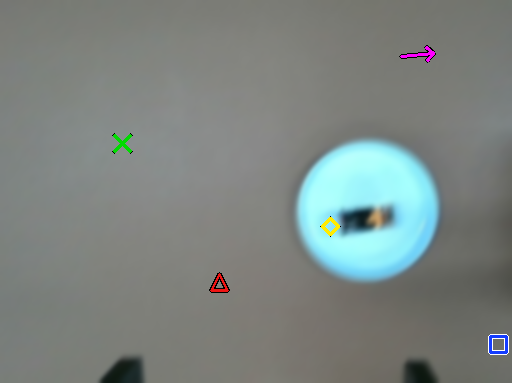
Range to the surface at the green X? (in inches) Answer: 25.2 in
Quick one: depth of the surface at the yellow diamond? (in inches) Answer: 23.6 in
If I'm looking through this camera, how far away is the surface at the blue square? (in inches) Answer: 22.6 in
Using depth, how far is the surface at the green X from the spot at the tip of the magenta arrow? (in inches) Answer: 17.3 in
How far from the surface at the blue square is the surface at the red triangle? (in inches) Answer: 15.7 in
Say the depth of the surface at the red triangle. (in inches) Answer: 24.7 in
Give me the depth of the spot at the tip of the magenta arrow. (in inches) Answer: 22.8 in
